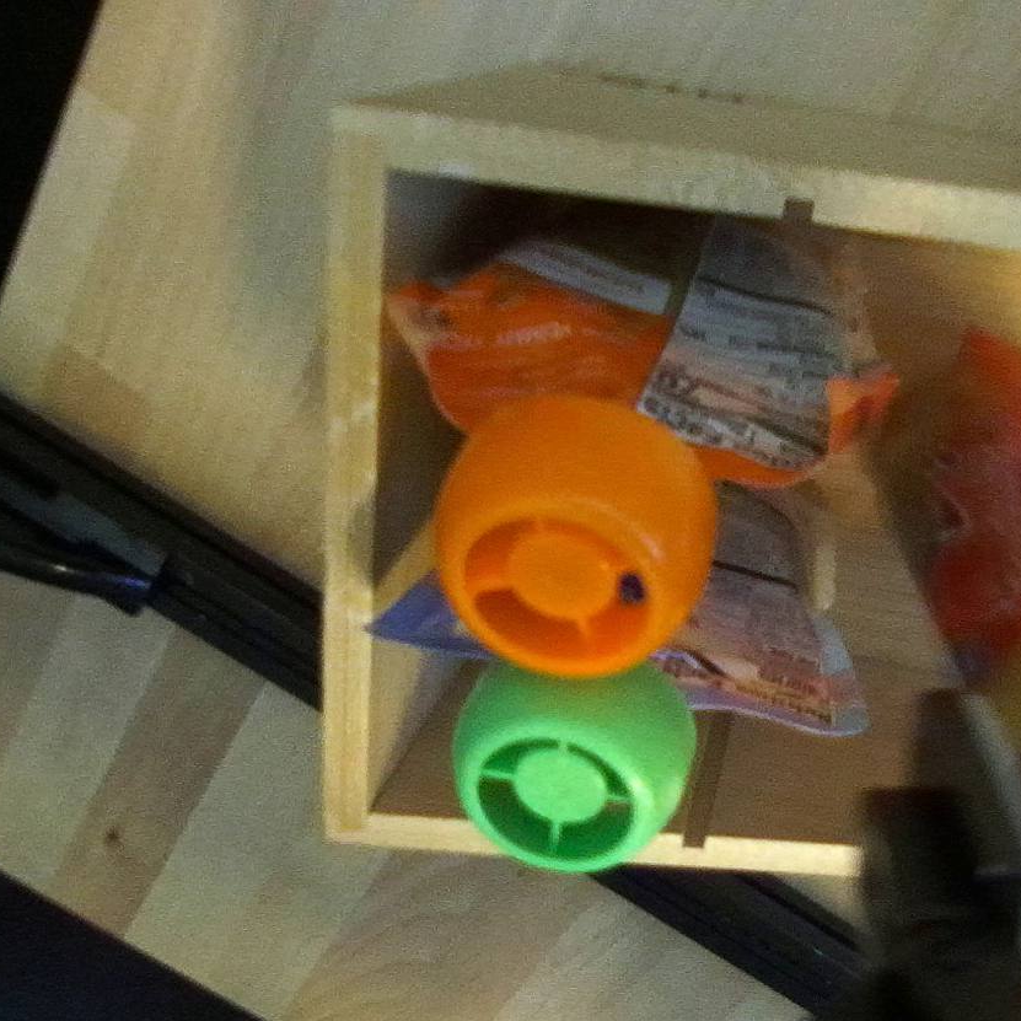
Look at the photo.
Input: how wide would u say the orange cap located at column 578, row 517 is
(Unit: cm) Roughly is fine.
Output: That'd be about 3 cm.
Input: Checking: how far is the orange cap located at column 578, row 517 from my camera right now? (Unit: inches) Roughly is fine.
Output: Close to 6 in.
